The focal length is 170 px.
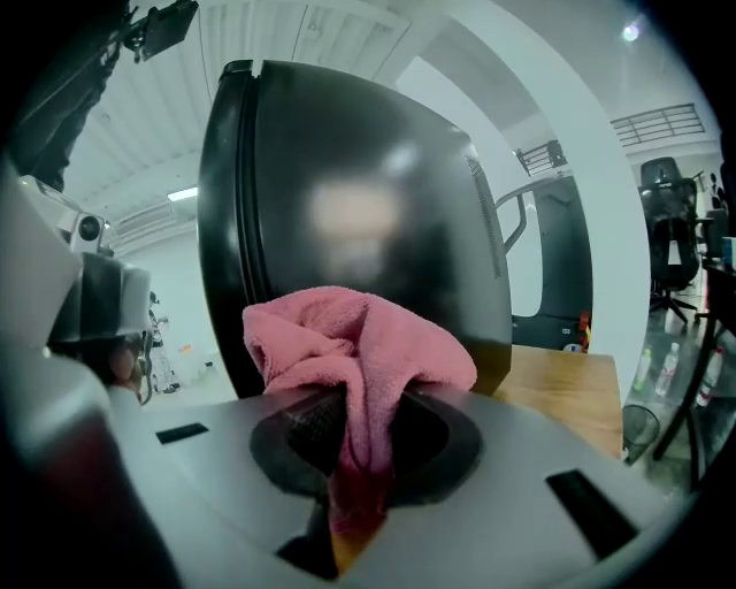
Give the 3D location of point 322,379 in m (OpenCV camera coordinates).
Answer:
(-0.025, 0.049, 0.089)

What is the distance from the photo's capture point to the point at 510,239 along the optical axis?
3.041 ft

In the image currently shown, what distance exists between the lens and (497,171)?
5.126 feet

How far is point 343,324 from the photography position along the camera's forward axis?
10.7 centimetres

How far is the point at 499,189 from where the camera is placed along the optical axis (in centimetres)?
153.3

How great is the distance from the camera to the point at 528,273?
85.7 centimetres

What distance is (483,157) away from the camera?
56.71 inches

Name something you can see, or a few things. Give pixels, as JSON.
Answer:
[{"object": "pink cloth", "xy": [358, 351]}]

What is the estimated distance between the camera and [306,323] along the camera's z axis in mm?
107

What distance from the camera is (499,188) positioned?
1.539m

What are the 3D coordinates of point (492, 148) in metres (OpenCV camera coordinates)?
(1.670, -1.889, 1.602)
